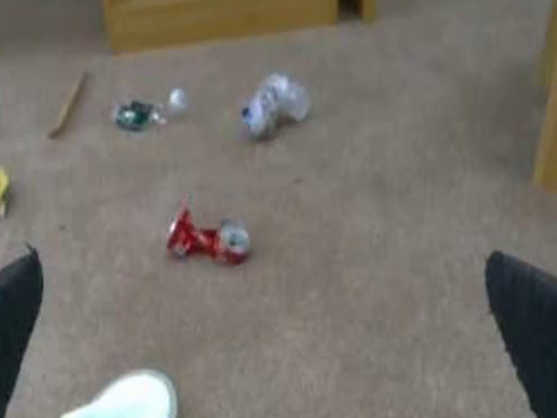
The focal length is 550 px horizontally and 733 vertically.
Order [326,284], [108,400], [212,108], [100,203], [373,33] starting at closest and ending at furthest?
[108,400], [326,284], [100,203], [212,108], [373,33]

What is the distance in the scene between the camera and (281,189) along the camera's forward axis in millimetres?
952

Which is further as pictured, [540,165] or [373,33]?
[373,33]

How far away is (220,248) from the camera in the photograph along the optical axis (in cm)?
81.1

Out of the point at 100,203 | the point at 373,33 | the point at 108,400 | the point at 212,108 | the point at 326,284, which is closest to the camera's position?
the point at 108,400

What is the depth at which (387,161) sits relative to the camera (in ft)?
3.282

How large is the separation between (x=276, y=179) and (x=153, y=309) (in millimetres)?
310

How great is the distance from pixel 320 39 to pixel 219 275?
728 mm

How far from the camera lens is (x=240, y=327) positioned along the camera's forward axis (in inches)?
28.89

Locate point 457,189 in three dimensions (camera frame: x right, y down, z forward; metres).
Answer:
(0.289, -0.021, 0.937)

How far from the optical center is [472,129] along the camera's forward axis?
106.7 centimetres

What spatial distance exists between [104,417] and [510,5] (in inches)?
51.61

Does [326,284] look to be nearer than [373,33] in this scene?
Yes

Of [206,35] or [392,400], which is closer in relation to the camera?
[392,400]

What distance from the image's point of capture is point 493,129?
1.064 meters

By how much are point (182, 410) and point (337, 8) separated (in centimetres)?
109.9

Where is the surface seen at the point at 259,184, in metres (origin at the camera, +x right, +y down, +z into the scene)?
(-0.036, -0.031, 0.971)

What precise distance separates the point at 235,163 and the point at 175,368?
15.66 inches

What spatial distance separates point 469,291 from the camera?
0.769 metres

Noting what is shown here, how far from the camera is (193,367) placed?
0.685 meters

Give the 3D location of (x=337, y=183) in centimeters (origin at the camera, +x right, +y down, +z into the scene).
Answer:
(9.8, -3.2, 96.2)

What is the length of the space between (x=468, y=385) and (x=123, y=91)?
0.907 metres

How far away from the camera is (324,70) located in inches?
50.06
